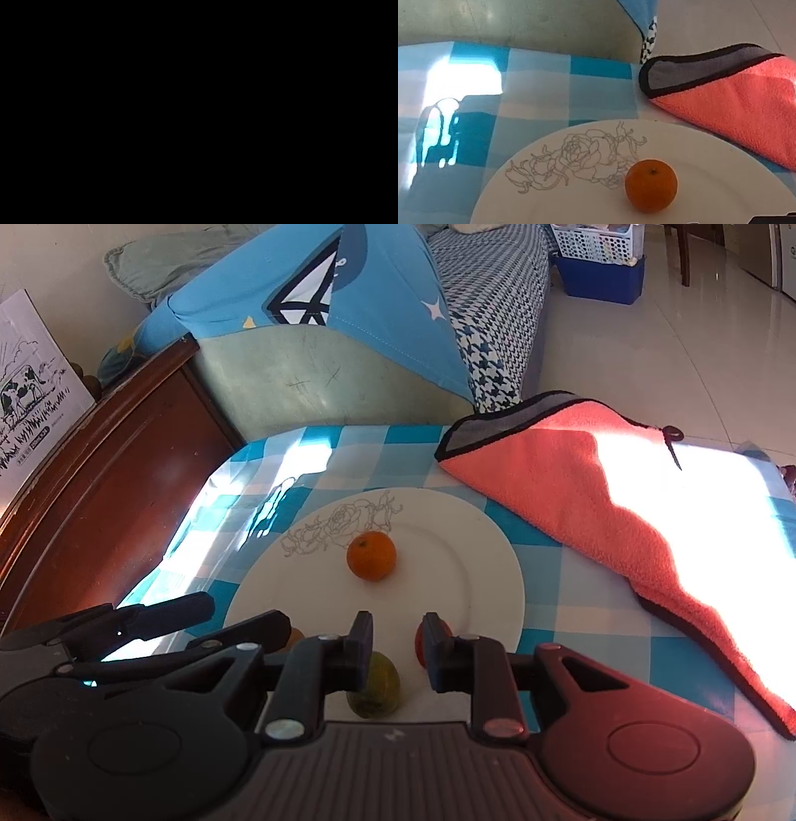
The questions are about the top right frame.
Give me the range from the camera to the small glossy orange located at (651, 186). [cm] Around 24.3cm
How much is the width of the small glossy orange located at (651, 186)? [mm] Around 33mm
